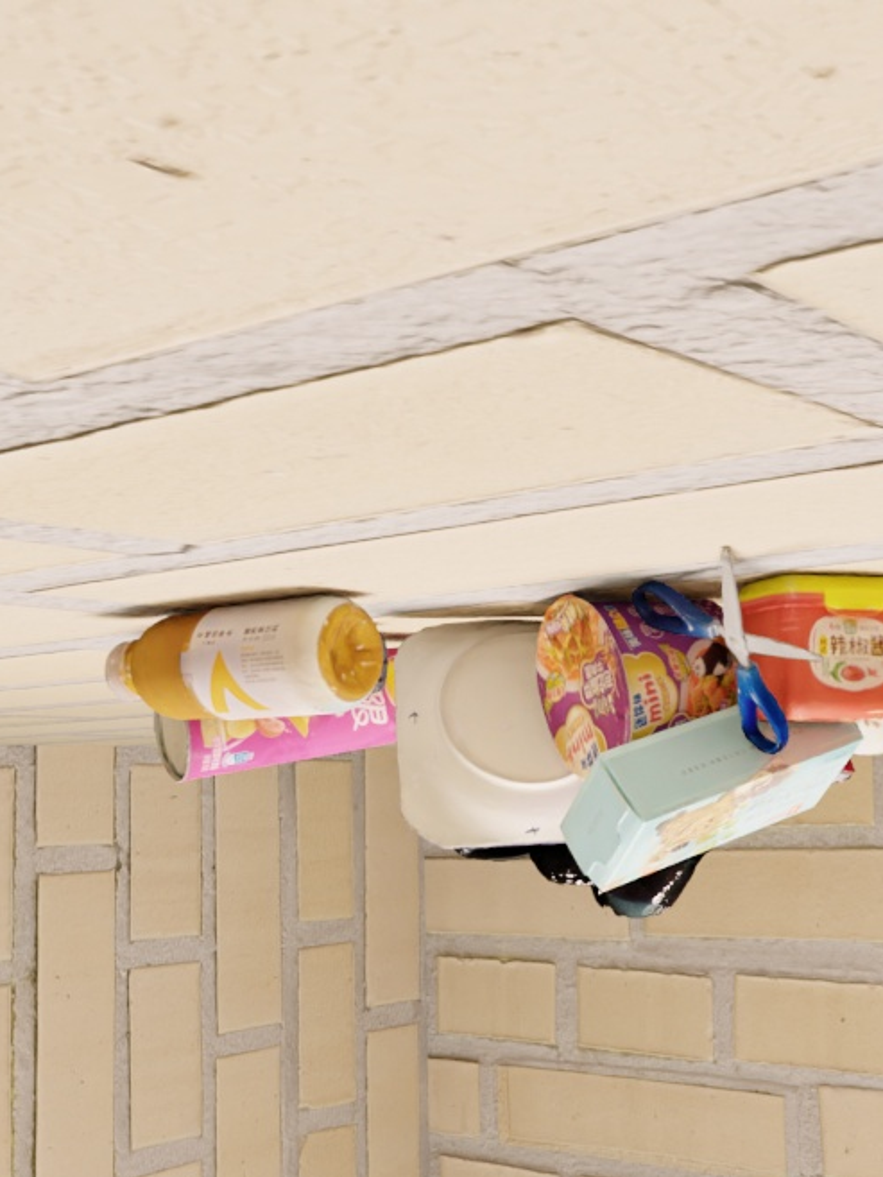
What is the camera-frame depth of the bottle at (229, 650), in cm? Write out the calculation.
Opposite edges: (106, 669), (384, 650)
Real size parallel to the image plane ~ 16.4 cm
Size in the image = sqrt((384 - 106)**2 + (669 - 650)**2) = 279 px
Focal length ~ 1640 px
Distance = focal length * real size / size in the image = 1640 * 16.4 / 279 = 96.4 cm
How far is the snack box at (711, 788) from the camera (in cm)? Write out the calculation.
Opposite edges: (564, 843), (857, 725)
Real size parallel to the image plane ~ 18.3 cm
Size in the image = sqrt((857 - 564)**2 + (843 - 725)**2) = 316 px
Distance = focal length * real size / size in the image = 1640 * 18.3 / 316 = 95.0 cm
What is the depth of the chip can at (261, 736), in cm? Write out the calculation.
Opposite edges: (162, 760), (394, 688)
Real size parallel to the image plane ~ 16.9 cm
Size in the image = sqrt((394 - 162)**2 + (760 - 688)**2) = 243 px
Distance = focal length * real size / size in the image = 1640 * 16.9 / 243 = 114.1 cm
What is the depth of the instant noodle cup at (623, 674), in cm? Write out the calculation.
Opposite edges: (536, 681), (735, 681)
Real size parallel to the image plane ~ 11.8 cm
Size in the image = 735 - 536 = 199 px
Distance = focal length * real size / size in the image = 1640 * 11.8 / 199 = 97.2 cm
